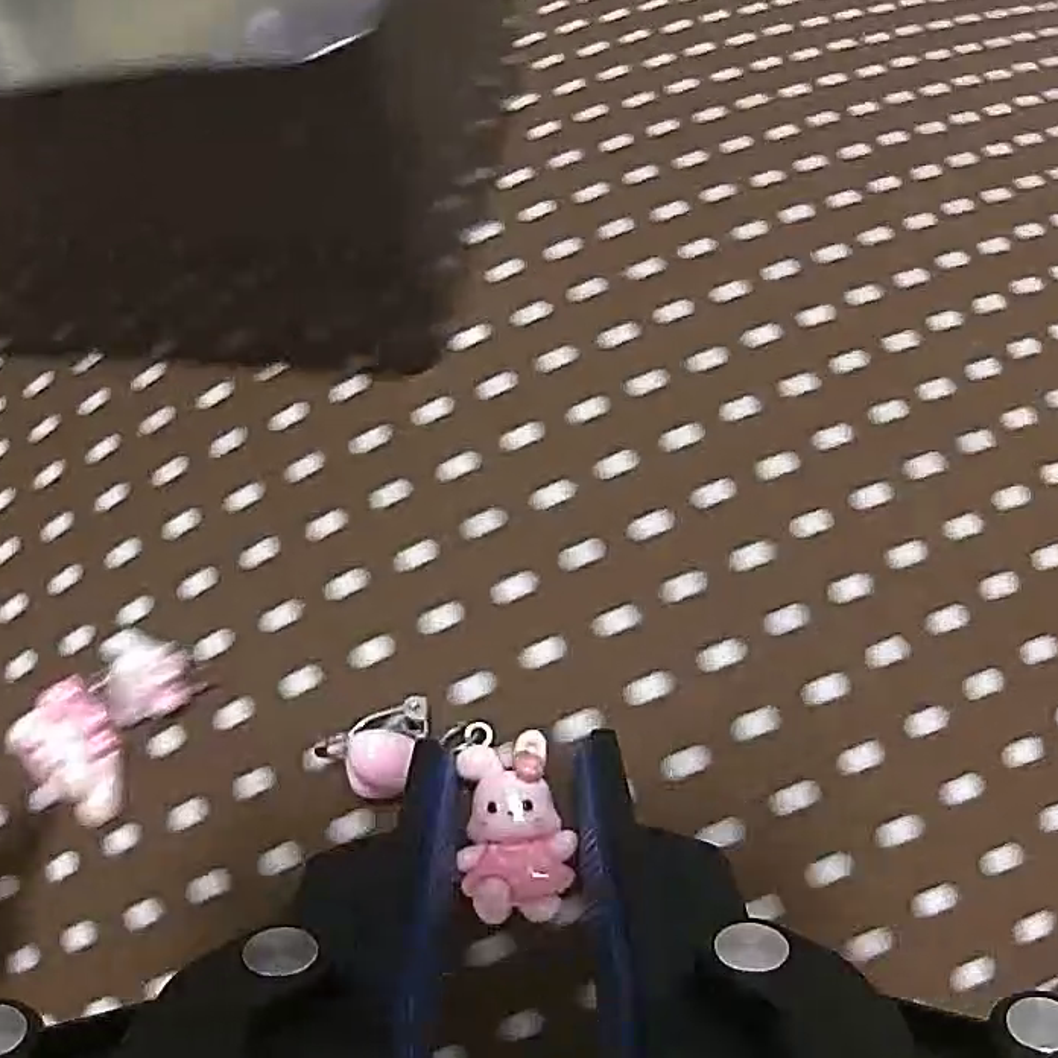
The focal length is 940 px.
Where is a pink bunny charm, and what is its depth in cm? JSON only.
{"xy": [520, 858], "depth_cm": 12.3}
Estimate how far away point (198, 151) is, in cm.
12.1
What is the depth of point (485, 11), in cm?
15.8
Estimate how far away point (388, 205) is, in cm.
13.0
